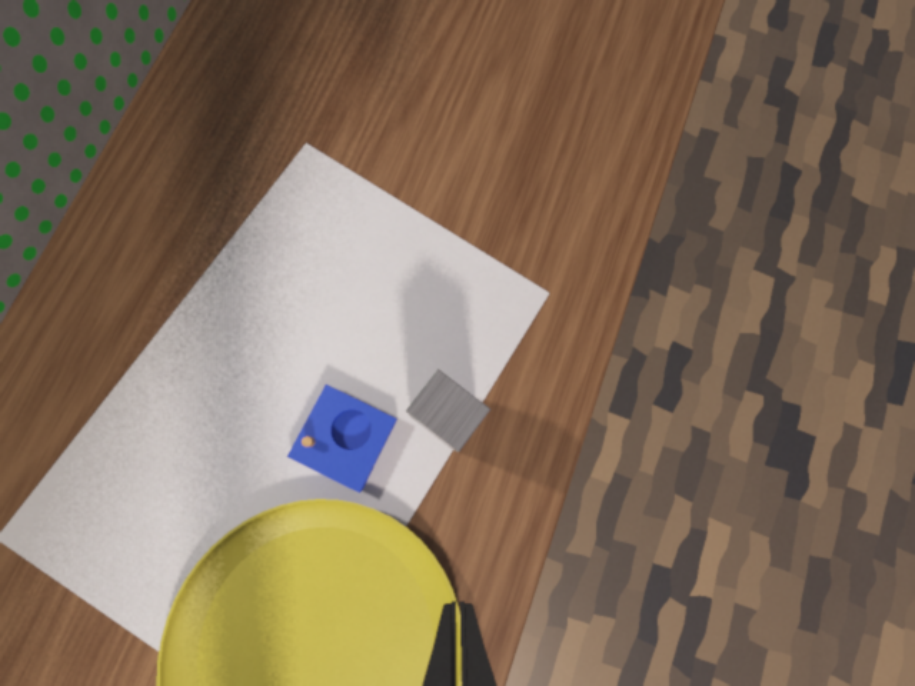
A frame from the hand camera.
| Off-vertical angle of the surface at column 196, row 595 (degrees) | 62 |
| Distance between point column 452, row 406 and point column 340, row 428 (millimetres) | 128 |
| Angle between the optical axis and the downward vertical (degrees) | 11 |
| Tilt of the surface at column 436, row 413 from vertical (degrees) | 90 |
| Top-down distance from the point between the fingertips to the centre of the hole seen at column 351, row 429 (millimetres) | 91 |
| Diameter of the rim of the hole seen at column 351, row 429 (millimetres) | 33 |
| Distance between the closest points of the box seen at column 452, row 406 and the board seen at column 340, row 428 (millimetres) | 11 |
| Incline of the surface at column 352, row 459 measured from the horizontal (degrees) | 0 |
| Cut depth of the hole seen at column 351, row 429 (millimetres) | 11 |
